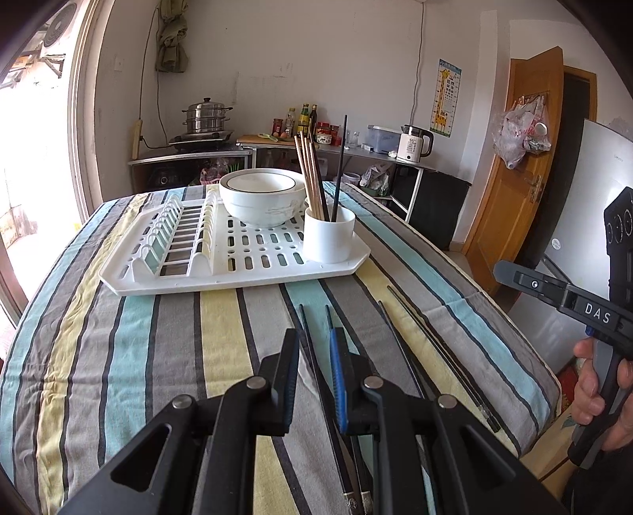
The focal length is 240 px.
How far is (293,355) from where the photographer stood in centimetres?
9.7

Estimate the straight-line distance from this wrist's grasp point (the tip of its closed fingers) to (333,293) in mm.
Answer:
164

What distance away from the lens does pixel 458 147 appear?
1.633m

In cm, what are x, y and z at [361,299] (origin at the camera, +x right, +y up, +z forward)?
(5.9, -3.2, 29.1)

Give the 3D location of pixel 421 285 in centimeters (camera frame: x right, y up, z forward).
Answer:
(15.9, -1.8, 33.3)

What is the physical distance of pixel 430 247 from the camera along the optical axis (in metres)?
0.433

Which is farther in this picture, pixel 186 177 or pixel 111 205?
pixel 186 177

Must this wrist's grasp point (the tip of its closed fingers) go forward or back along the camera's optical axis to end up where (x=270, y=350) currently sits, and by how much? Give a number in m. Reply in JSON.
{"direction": "forward", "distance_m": 0.086}

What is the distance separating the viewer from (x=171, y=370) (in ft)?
0.586

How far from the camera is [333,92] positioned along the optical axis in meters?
1.319

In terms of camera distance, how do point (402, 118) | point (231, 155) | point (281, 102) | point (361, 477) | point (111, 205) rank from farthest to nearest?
point (402, 118) > point (281, 102) > point (231, 155) > point (111, 205) > point (361, 477)

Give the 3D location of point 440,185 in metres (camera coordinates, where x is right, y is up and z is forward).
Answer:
(1.000, 0.680, 1.634)

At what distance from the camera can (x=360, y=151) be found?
1340 millimetres

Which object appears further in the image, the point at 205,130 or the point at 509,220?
the point at 509,220

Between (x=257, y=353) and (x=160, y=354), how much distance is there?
96mm

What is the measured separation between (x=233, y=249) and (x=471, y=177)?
2.097 metres

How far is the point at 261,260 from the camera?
32.1cm

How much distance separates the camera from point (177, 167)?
3.840 feet

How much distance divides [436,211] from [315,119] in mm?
1179

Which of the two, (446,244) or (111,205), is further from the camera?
(446,244)

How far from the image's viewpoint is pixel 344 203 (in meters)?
0.553

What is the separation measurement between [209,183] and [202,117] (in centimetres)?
40.2

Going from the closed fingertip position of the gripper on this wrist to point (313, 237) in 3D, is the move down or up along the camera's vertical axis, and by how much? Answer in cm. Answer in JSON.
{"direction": "up", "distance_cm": 7.9}

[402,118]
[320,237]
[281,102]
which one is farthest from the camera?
[402,118]

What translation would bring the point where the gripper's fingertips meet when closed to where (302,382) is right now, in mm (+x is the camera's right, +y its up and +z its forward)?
(-9, -59, 63)

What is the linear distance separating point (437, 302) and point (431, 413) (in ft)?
0.895

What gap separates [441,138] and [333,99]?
95.2 cm
